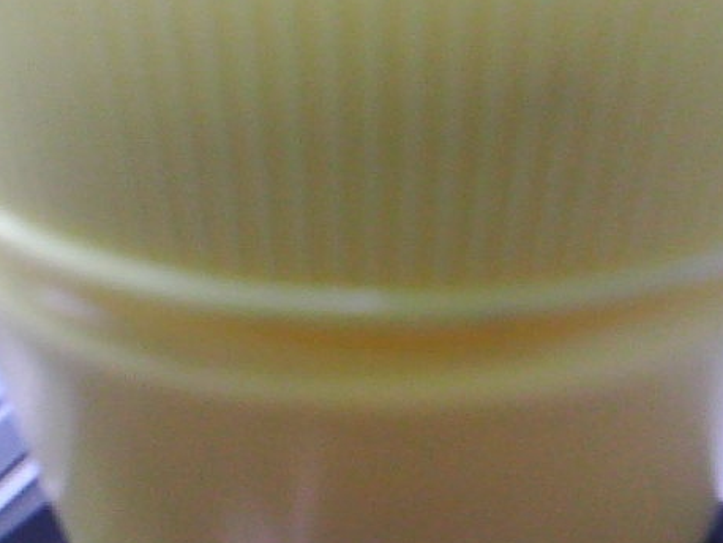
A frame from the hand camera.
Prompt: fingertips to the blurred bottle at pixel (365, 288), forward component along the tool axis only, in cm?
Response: roughly 1.7 cm

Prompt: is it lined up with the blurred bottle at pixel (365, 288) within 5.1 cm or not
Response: yep

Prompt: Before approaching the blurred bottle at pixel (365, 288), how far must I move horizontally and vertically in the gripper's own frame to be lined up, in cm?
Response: left: 0.2 cm / up: 2.4 cm

